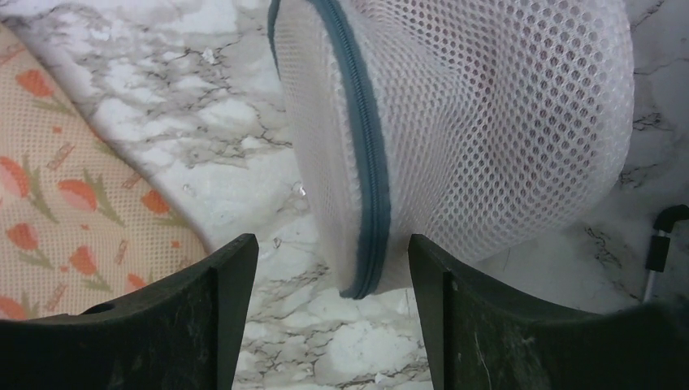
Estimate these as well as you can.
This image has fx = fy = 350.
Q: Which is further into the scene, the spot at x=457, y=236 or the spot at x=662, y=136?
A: The spot at x=662, y=136 is farther.
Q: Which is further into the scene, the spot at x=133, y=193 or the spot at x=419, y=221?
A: The spot at x=133, y=193 is farther.
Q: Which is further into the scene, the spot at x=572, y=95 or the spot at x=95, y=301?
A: The spot at x=95, y=301 is farther.
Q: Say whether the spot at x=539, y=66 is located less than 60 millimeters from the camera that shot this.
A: No
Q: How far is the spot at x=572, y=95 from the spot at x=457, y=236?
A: It comes to 70 millimeters.
